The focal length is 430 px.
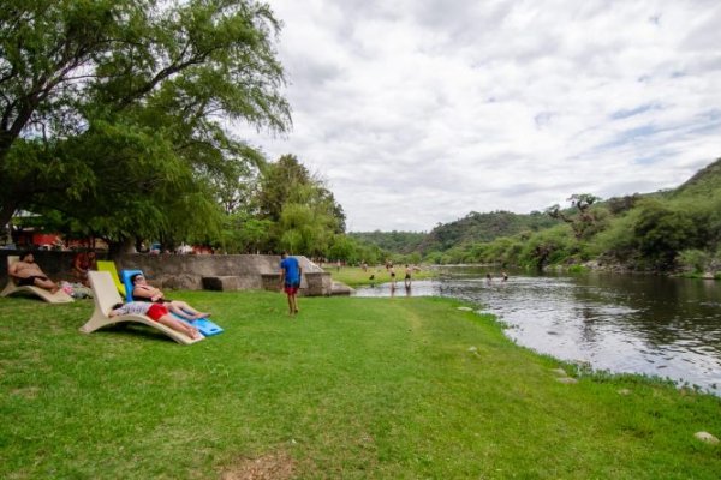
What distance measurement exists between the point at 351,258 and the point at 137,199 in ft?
220

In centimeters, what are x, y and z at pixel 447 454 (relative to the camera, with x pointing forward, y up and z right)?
(455, -225, 92)

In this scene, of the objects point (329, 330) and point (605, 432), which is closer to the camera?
point (605, 432)

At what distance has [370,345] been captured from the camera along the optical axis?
8812mm

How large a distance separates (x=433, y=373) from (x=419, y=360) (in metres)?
0.82

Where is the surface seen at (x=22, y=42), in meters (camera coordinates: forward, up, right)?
(8.91, 4.07, -6.96)

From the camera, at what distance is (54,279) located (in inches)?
560

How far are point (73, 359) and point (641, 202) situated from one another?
72806 mm

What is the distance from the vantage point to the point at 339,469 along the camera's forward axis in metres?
4.02

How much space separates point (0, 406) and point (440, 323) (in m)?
11.0

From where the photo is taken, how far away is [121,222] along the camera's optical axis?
13555 millimetres

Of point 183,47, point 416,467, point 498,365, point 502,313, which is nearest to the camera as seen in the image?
point 416,467

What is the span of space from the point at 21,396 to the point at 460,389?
5.65 metres

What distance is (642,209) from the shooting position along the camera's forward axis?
200 feet

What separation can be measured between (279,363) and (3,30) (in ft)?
29.3

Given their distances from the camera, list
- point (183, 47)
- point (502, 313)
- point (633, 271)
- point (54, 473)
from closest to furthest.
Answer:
point (54, 473) → point (183, 47) → point (502, 313) → point (633, 271)

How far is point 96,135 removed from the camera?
9695 millimetres

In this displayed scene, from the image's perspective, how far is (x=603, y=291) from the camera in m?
33.2

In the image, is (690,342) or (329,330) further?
(690,342)

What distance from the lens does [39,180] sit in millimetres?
10367

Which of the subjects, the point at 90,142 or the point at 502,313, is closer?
the point at 90,142

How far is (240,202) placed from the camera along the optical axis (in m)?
34.6

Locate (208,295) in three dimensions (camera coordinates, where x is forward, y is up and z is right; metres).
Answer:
(15.17, -1.96, -5.33)
